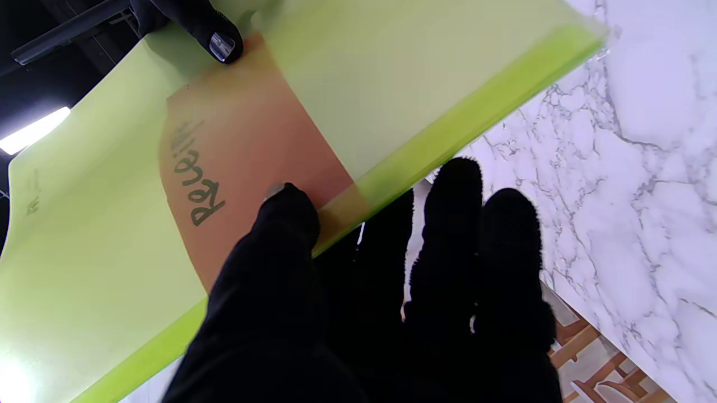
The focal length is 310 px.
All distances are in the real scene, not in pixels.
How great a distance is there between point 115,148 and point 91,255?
0.235 feet

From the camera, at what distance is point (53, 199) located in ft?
0.64

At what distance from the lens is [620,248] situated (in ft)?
0.88

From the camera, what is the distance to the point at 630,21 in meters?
0.18

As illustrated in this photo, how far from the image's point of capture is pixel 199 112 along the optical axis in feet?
0.58

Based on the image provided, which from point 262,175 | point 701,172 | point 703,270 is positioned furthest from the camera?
point 703,270

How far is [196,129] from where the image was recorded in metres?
0.17

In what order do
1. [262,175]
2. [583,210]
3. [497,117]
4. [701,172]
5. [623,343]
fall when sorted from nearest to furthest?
[497,117]
[262,175]
[701,172]
[583,210]
[623,343]

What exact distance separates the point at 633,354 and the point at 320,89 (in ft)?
1.35

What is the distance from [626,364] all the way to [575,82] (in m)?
0.42

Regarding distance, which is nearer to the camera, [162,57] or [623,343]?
[162,57]

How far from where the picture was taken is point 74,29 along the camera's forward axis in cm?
85.3

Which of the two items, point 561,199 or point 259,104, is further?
point 561,199

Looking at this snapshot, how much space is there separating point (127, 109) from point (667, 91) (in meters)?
0.34

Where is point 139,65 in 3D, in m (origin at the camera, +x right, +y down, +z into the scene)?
(-0.153, -0.107, 0.218)

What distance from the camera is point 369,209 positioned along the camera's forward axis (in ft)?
0.38

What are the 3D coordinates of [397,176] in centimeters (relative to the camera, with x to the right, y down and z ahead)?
(1.7, -1.4, 11.7)

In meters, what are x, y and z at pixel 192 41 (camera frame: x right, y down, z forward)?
(-0.110, -0.119, 0.209)

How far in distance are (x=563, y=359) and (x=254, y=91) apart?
0.55 m

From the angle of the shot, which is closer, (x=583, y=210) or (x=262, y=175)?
(x=262, y=175)

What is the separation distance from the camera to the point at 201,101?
18.0 centimetres

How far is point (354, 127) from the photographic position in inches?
5.10

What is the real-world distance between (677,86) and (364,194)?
0.20 metres
